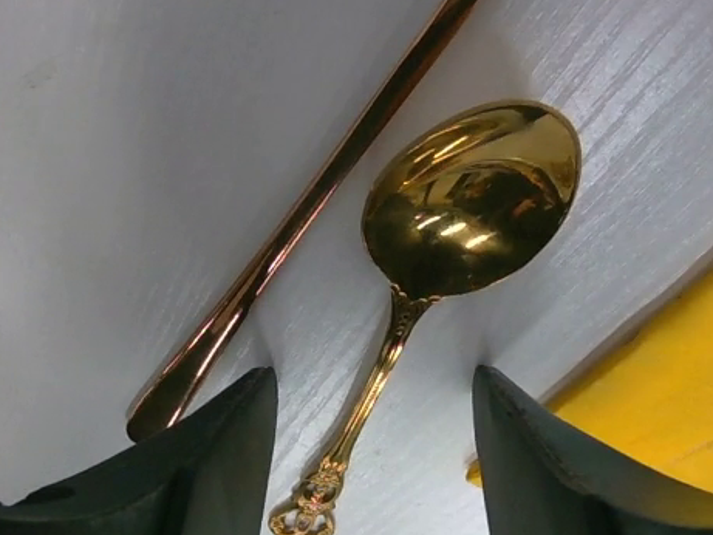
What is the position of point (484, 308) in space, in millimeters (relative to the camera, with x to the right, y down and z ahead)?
(28, 9, 131)

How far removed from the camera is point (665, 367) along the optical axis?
0.446ft

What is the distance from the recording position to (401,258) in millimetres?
117

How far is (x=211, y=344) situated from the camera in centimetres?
14.1

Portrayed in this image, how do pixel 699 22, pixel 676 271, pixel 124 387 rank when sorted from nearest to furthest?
pixel 699 22 < pixel 676 271 < pixel 124 387

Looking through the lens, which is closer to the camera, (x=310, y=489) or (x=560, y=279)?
(x=560, y=279)

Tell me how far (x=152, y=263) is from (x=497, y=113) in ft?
0.25

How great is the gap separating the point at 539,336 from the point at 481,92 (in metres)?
0.06

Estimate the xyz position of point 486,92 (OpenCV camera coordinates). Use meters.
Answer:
(0.022, -0.030, 0.104)

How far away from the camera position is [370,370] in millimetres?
144

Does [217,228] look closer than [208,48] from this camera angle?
No

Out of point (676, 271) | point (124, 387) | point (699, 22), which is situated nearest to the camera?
point (699, 22)

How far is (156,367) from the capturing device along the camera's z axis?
148 millimetres

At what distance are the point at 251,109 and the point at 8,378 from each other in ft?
0.33

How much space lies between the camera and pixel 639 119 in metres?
0.10

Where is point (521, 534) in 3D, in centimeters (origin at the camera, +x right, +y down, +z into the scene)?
(2.7, 4.3, 9.4)

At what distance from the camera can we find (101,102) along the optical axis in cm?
11.1

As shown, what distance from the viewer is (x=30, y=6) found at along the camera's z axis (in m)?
0.10

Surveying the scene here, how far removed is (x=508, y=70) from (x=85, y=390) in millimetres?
126

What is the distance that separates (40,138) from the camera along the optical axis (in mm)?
115

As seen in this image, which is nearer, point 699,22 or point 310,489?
point 699,22

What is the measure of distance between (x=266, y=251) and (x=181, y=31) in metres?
0.04

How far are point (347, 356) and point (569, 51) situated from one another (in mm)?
79
